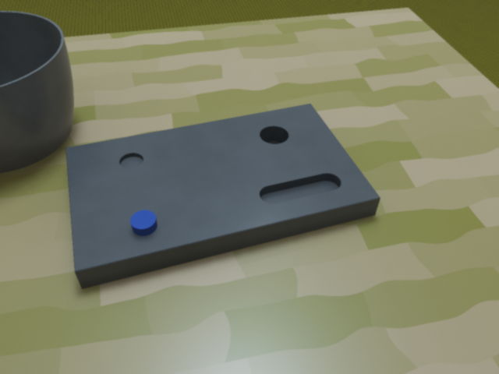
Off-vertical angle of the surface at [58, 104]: 8°
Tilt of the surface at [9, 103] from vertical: 3°
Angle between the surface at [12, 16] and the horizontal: 88°
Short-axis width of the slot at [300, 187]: 2 cm
